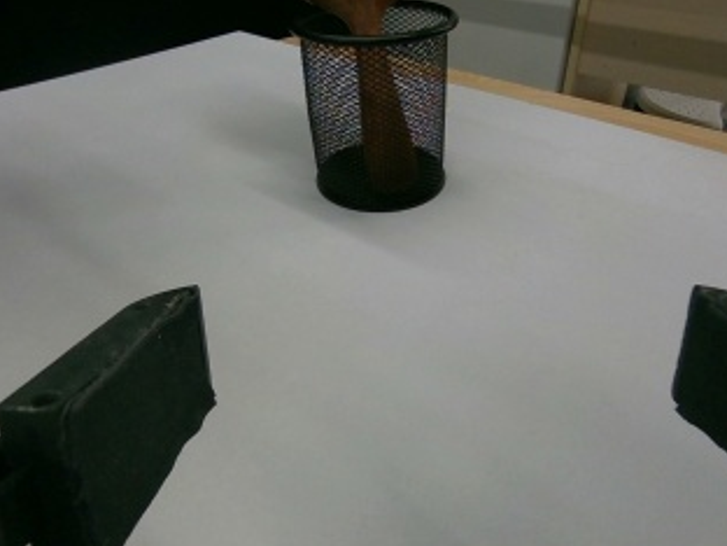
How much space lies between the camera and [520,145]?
0.365m

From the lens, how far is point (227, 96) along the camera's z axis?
0.467m

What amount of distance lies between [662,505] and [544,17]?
1.464m

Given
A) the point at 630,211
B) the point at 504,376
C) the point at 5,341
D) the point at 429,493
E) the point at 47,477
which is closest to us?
the point at 47,477

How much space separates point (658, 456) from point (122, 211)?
0.305 metres

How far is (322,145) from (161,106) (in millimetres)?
232

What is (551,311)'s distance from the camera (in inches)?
8.98

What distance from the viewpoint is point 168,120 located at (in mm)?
428

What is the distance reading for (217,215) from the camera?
1.004ft

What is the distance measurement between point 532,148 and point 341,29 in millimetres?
158

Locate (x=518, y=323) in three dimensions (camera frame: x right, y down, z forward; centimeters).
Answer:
(7.0, 2.3, 22.4)

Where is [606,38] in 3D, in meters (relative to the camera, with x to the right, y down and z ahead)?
(0.644, -0.619, 1.290)

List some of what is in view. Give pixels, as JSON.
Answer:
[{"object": "mesh cup", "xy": [373, 103]}]

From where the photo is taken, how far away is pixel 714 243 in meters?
0.262

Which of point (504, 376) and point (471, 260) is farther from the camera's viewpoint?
point (471, 260)

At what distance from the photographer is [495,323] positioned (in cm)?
22.5

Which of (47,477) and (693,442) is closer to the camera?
(47,477)

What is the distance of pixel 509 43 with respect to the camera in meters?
1.443
